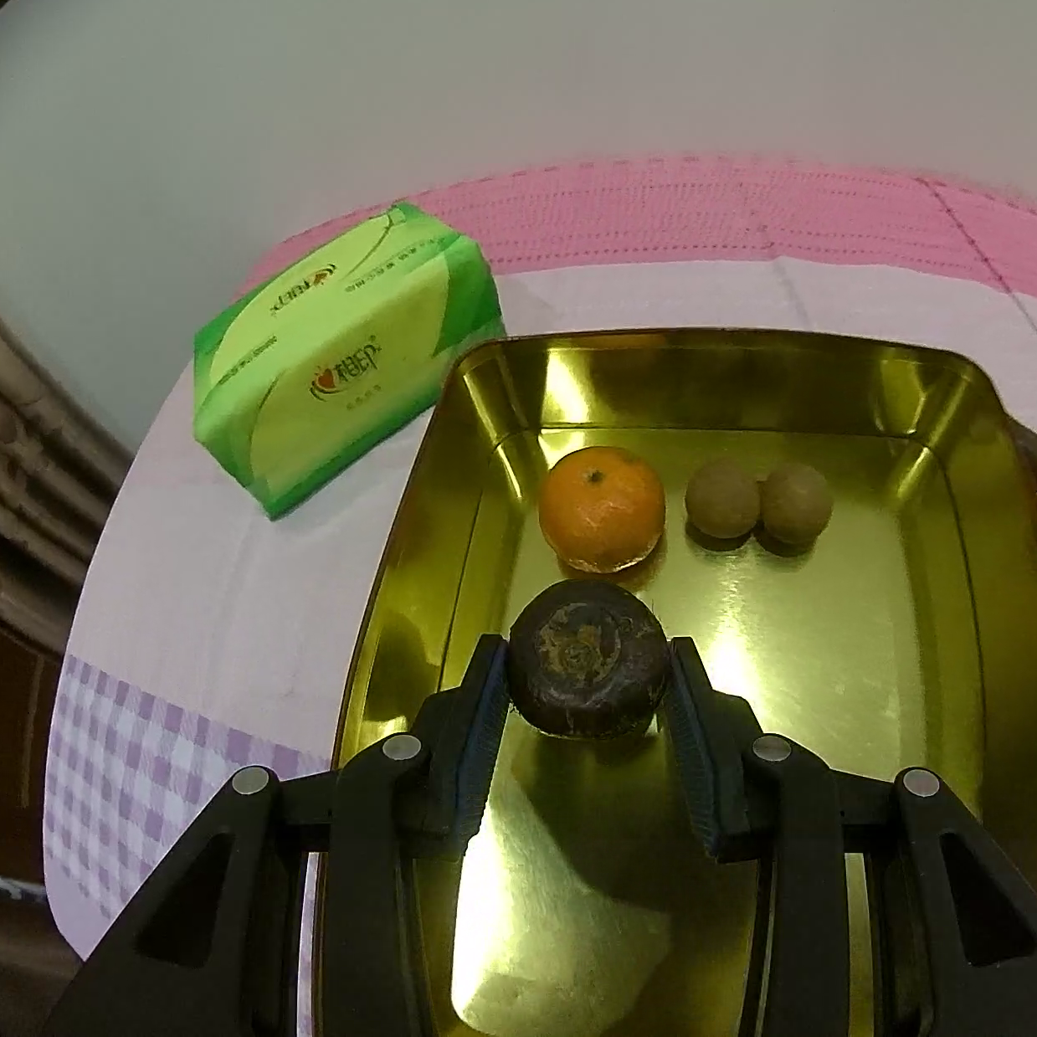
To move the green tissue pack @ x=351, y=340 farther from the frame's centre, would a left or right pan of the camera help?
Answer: right
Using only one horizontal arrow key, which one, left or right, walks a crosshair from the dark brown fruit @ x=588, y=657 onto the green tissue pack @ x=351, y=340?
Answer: left
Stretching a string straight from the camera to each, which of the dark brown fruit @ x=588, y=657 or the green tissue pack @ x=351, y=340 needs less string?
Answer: the dark brown fruit
